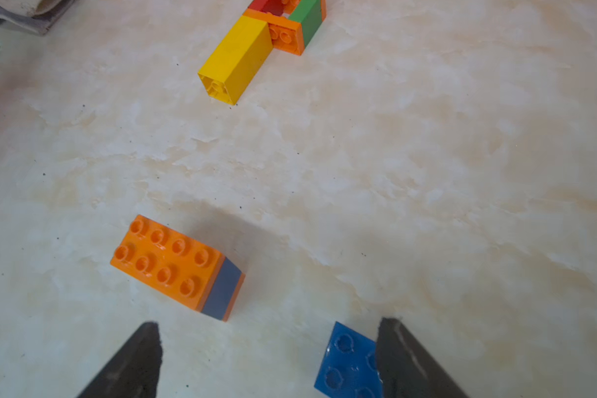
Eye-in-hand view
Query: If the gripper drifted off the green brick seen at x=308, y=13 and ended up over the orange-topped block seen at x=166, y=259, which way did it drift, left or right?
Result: Left.
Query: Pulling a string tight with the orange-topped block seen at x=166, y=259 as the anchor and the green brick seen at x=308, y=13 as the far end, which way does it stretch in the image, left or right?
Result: Right.
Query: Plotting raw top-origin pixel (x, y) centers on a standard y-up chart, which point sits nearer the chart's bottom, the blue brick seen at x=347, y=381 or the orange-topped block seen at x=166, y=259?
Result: The orange-topped block.
